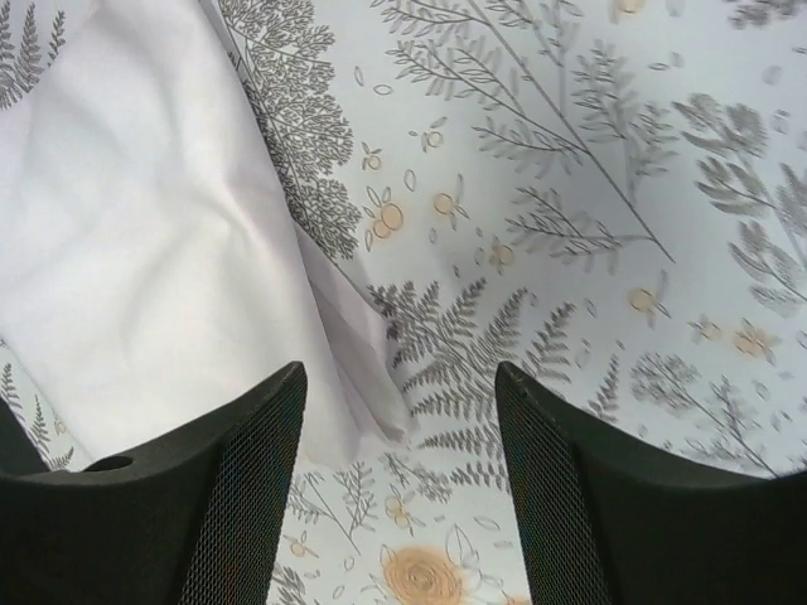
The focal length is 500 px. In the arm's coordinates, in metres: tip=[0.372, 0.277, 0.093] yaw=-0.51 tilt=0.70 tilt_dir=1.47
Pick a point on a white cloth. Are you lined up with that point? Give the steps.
White cloth: pixel (155, 289)
Where the gripper would land, going straight down: (456, 311)
Error right in the picture ≈ -0.142 m
Error up in the picture ≈ 0.006 m
Picture right, in the arm's axes = (cos(yaw), sin(yaw)) = (cos(-0.51), sin(-0.51)) = (0.873, -0.488)
Picture up, in the arm's axes = (-sin(yaw), cos(yaw)) = (0.488, 0.873)
Move = error right × picture right + error up × picture up = -0.142 × (0.873, -0.488) + 0.006 × (0.488, 0.873) = (-0.121, 0.075) m
New position = tip + move = (0.372, 0.277) + (-0.121, 0.075) = (0.251, 0.352) m
Distance to move = √((-0.121)² + 0.075²) = 0.142 m
Lined up (within 0.02 m)? 0.142 ≥ 0.02, so no
